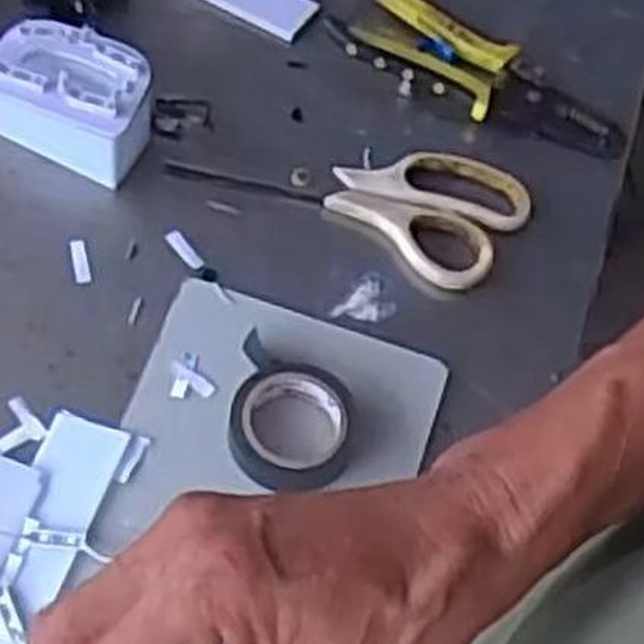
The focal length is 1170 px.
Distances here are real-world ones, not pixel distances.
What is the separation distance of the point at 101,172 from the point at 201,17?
133 mm

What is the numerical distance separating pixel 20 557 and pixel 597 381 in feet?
0.914

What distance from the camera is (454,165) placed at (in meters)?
0.641

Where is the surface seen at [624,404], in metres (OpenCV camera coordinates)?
(0.084, 0.023, 0.335)

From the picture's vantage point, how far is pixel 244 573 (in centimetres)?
29.0

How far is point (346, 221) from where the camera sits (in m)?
0.622

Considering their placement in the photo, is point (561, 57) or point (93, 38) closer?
point (93, 38)

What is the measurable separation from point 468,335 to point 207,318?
0.432ft

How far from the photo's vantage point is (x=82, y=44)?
0.604m

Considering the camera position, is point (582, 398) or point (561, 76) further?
point (561, 76)

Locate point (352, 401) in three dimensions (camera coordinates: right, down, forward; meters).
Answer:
(0.014, 0.037, 0.556)

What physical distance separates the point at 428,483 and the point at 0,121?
1.246 ft

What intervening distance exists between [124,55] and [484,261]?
21.3 centimetres

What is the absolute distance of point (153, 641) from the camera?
289mm

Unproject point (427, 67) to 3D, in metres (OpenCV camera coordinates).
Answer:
(0.058, -0.141, 0.665)

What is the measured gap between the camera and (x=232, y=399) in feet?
1.834

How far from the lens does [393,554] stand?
1.013ft

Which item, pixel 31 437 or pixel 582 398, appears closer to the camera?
pixel 582 398

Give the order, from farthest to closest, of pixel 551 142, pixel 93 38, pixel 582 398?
1. pixel 551 142
2. pixel 93 38
3. pixel 582 398

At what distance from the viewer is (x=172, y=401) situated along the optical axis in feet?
1.821

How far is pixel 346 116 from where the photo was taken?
0.659 meters

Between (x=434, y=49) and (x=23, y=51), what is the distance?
0.235 m

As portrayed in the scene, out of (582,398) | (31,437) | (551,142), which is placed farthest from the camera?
(551,142)
